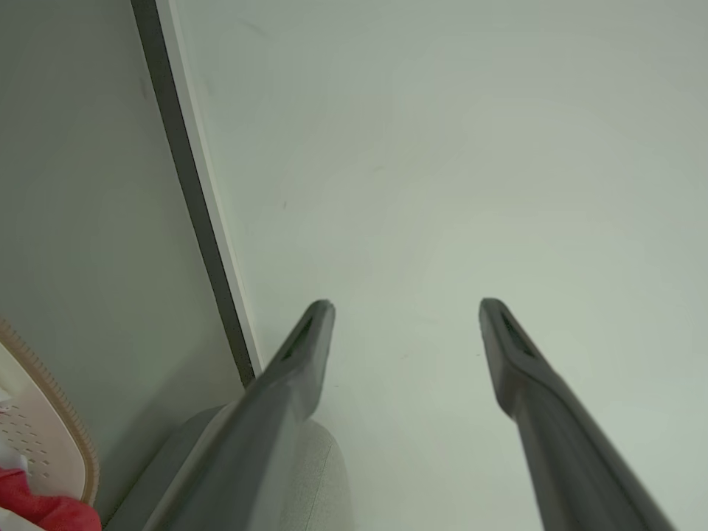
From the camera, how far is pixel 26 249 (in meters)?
0.470

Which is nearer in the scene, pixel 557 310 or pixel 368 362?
pixel 557 310

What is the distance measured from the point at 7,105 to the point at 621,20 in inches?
30.42

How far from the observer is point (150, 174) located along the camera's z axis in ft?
2.157

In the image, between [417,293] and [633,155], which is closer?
[633,155]

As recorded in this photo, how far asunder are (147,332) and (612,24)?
0.870 m

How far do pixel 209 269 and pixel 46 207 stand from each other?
1.104 feet

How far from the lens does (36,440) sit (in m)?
0.377

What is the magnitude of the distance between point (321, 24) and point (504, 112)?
30.1 centimetres

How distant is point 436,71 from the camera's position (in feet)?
1.753

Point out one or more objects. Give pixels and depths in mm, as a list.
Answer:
- basket (36,398): 352 mm

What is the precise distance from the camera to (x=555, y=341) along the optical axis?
713 millimetres

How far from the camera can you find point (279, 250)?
0.753 meters

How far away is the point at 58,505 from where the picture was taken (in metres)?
0.363

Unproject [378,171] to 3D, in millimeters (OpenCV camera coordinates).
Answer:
(44, -162, 627)

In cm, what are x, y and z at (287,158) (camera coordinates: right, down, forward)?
(-11.4, -18.6, 65.4)

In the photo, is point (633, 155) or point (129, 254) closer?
point (633, 155)

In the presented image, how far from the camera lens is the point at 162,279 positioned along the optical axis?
2.286ft
